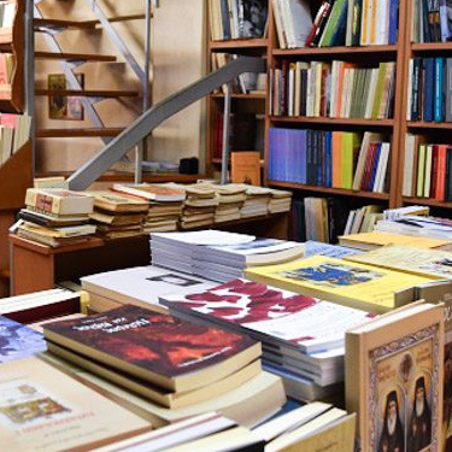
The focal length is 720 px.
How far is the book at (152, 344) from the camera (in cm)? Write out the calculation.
Edge pixels: (51, 322), (231, 373)
Real size ≈ 27.1 cm
Apparent size = √((231 − 51)² + (373 − 322)²) = 187 px
Depth = focal length × real size ÷ apparent size = 720 × 27.1 ÷ 187 = 104.3 cm
